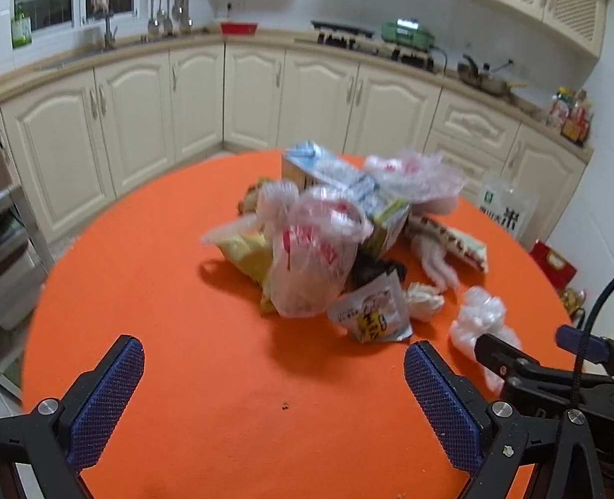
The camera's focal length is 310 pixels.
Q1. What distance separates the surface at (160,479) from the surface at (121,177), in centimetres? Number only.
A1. 120.0

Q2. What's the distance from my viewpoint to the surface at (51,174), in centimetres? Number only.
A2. 79.3

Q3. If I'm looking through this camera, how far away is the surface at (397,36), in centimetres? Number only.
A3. 121.7

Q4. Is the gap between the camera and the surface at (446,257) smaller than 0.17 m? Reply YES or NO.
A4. NO

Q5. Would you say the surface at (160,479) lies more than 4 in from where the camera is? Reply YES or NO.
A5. YES

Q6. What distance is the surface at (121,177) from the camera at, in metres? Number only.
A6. 1.067

